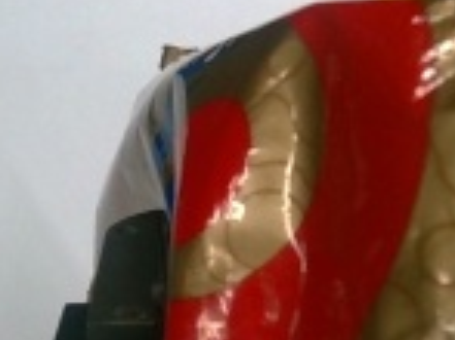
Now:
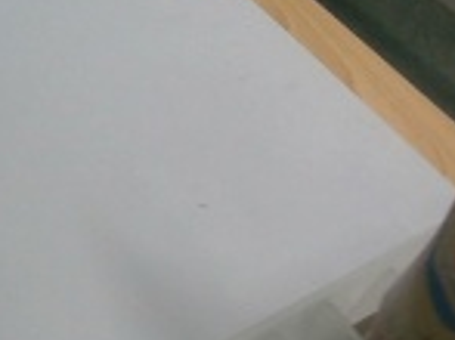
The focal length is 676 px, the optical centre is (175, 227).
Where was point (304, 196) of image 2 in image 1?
hidden
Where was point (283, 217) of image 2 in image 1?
hidden
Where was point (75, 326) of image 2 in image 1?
hidden
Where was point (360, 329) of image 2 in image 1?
out of view
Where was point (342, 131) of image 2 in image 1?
out of view
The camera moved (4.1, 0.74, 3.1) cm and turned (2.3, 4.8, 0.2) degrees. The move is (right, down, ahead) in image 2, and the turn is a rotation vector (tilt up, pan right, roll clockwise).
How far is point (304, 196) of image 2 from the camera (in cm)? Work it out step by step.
Match in image 1: hidden, so can't triangulate
Depth by eye ≈ 35.5 cm
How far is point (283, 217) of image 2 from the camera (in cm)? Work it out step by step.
Match in image 1: hidden, so can't triangulate
Depth by eye ≈ 34.6 cm
